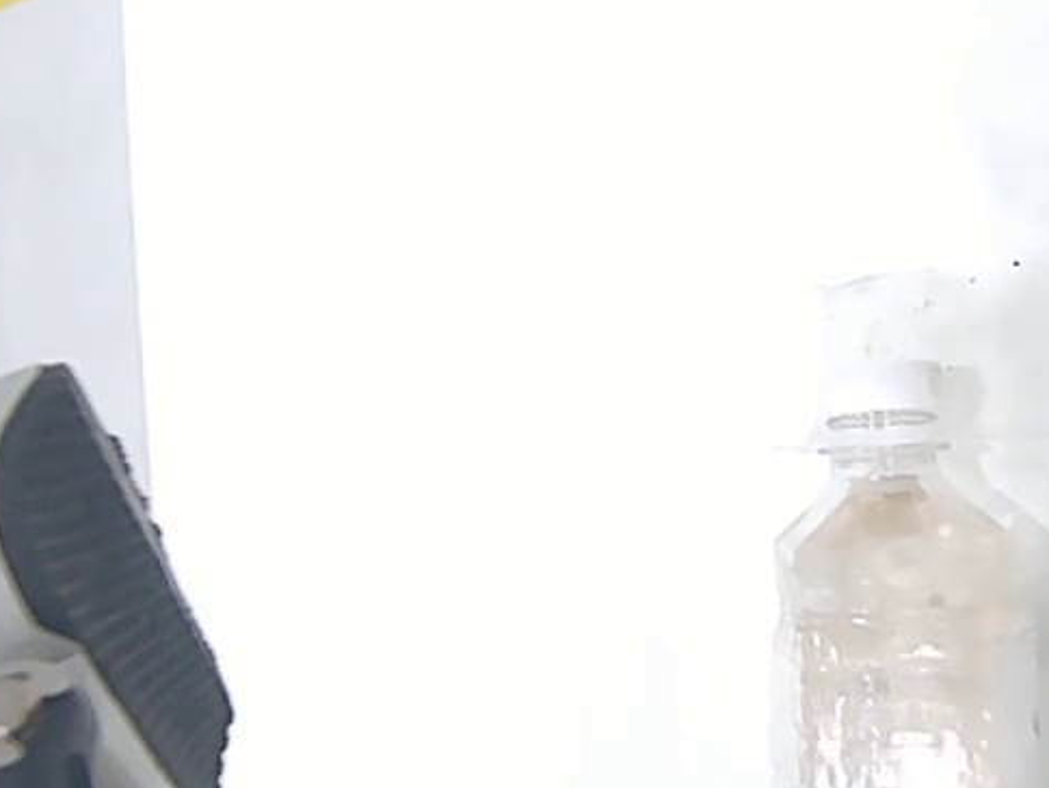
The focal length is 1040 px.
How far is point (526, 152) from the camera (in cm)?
32.7
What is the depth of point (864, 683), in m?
0.288
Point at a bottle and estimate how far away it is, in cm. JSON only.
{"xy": [907, 683], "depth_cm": 28.3}
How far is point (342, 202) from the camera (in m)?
0.358
